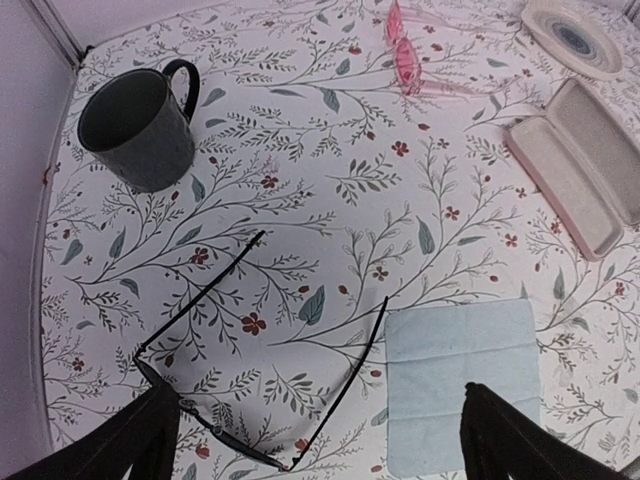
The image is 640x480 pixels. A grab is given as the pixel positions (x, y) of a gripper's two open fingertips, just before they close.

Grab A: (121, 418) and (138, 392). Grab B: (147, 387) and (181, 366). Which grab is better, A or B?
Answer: B

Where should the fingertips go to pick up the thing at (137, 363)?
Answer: [[144, 386], [176, 353]]

